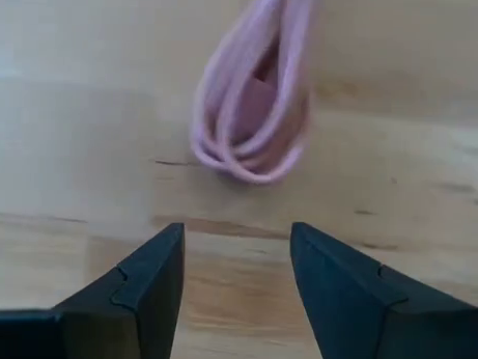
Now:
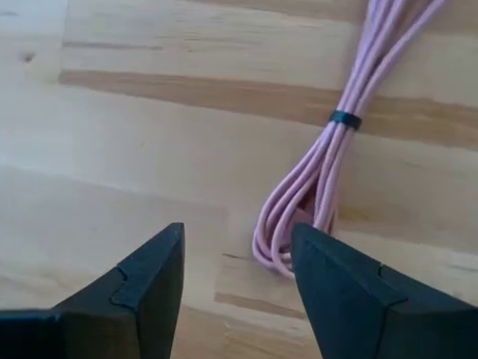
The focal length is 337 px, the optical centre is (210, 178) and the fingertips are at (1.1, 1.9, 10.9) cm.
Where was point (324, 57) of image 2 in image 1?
out of view
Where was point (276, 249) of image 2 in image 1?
[226, 143]
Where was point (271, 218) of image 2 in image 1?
[214, 95]
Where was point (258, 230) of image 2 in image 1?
[198, 119]
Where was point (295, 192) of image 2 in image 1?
[245, 60]
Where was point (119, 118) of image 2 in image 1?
out of view
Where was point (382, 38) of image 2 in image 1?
out of view
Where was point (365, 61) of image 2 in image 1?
out of view
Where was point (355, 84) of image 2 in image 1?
out of view
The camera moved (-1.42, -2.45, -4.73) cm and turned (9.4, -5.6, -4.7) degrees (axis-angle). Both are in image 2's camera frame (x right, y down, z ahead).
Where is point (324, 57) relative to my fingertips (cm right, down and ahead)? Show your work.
Same point in image 1: out of view, so can't triangulate
Depth by eye ≈ 14.5 cm
Right of the camera = (x - centre x) × depth / focal length = (324 - 210) × 14.5 / 337 = 4.9 cm
Down from the camera = (y - centre y) × depth / focal length = (57 - 178) × 14.5 / 337 = -5.2 cm
From the fingertips = (right, down, depth) - fingertips = (4.9, -5.2, 14.5) - (1.1, 1.9, 10.9) = (3.8, -7.1, 3.6) cm
Between the fingers? no
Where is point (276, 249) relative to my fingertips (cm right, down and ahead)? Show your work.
Same point in image 1: (226, 143)
Lens distortion: small
Corrected for the turn = (226, 143) rotated by (-9.4, 5.6, 4.7) degrees = (260, 201)
Parallax in y = 201 - 249 = -48 px
Pixels from centre = 201 - 178 = 23 px
Depth = (focal length × move down - pixels from centre × move ahead) / parallax = (337 × (-2.45) - 23 × (-4.73)) / (-48) = (-825.65 - (-108.79)) / (-48) = -716.86 / (-48) = 14.9 cm
Right of the camera = (x - centre x) × depth / focal length = (276 - 210) × 14.9 / 337 = 2.9 cm
Down from the camera = (y - centre y) × depth / focal length = (249 - 178) × 14.9 / 337 = 3.1 cm
From the fingertips = (right, down, depth) - fingertips = (2.9, 3.1, 14.9) - (1.1, 1.9, 10.9) = (1.8, 1.2, 4.0) cm
Between the fingers? no
